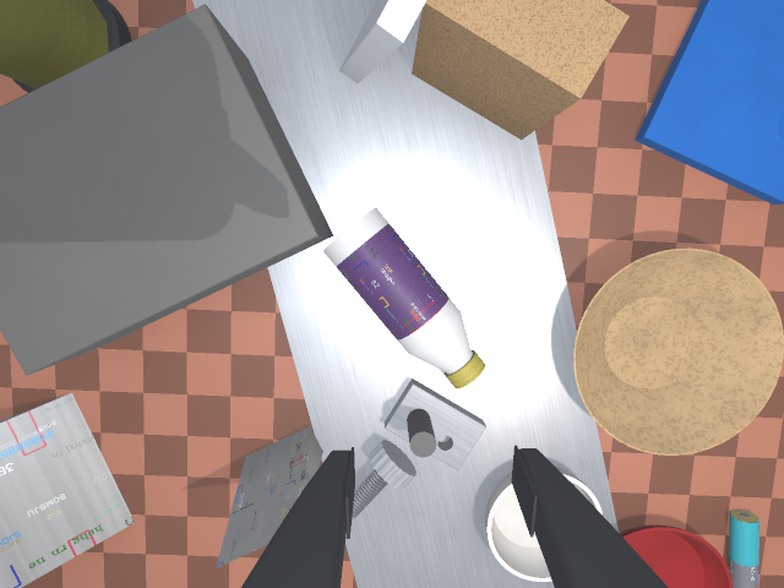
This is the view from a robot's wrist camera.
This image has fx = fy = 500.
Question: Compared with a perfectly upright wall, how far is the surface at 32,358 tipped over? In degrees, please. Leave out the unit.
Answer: 90

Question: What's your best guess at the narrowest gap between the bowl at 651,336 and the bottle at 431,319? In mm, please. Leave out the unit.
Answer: 64

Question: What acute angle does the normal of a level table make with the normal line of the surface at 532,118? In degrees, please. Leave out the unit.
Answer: 90

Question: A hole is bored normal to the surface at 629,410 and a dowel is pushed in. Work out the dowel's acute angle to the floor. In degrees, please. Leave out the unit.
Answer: 46

